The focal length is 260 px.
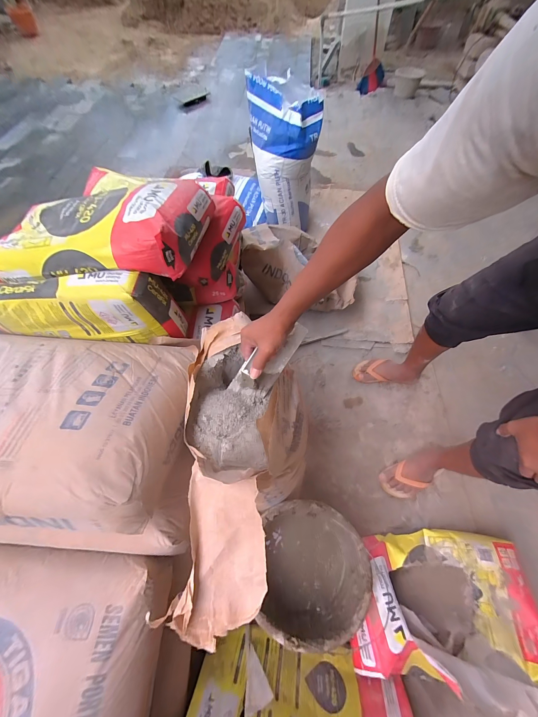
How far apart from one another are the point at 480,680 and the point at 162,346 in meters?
0.93

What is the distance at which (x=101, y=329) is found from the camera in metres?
0.58

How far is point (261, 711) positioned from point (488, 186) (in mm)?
942

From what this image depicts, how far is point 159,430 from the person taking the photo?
18.20 inches

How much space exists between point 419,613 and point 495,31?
3062 mm

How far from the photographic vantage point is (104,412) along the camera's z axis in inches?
17.72

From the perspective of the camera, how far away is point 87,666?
39.6cm

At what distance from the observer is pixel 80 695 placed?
38.3 centimetres

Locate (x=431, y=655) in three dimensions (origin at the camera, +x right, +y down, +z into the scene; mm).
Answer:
(341, 617, 539)

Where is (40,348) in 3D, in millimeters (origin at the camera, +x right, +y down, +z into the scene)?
(-465, -21, 554)

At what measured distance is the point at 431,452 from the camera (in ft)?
2.72

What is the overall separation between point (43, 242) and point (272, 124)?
0.90 metres

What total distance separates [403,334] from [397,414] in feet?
1.13

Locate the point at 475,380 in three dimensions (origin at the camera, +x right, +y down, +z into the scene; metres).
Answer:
(0.832, 0.087, 1.013)

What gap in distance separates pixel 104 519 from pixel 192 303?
534mm

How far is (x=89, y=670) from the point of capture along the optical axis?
395 mm

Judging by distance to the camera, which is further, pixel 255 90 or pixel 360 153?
pixel 360 153

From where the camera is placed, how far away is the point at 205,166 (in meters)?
1.39

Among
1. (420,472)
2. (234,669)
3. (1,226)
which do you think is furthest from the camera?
(1,226)

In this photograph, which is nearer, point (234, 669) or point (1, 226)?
point (234, 669)

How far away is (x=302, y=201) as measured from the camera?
4.199 ft

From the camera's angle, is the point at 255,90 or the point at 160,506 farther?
the point at 255,90

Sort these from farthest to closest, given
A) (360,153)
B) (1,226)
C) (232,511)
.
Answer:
(360,153) → (1,226) → (232,511)
